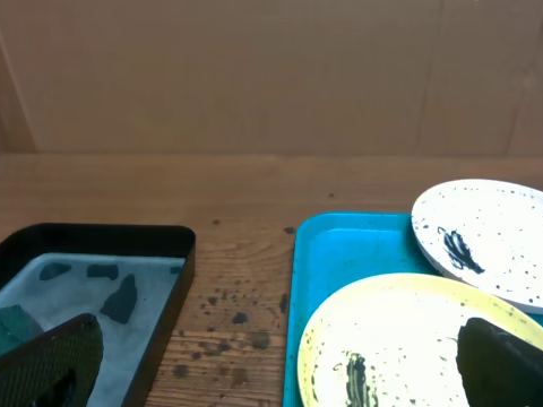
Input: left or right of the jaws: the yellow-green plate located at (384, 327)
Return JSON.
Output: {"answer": "right"}
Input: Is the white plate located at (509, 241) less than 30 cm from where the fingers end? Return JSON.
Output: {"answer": false}
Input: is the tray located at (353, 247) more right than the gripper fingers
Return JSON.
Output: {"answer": true}
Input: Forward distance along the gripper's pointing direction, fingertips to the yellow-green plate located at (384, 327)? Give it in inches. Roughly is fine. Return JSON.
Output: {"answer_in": 6}
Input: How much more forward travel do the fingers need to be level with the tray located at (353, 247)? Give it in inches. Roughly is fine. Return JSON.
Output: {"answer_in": 10}
